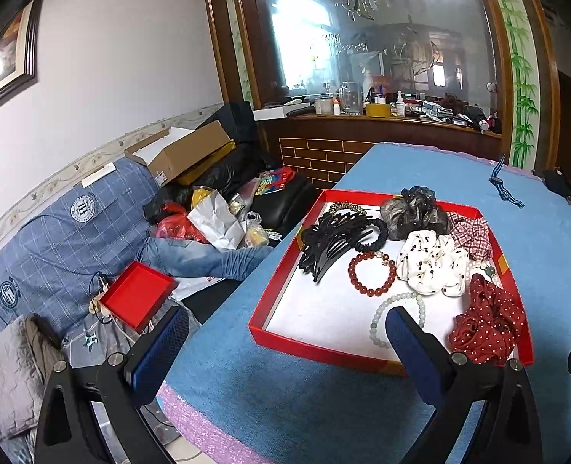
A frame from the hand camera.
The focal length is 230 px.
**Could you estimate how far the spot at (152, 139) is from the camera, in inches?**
43.8 in

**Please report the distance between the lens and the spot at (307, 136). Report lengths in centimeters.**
107.5 cm

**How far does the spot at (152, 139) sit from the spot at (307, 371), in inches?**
54.6 in

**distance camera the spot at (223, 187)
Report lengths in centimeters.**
95.8 cm

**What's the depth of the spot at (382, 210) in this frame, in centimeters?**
30.8 cm

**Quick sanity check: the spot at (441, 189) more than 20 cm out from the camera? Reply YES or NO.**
YES

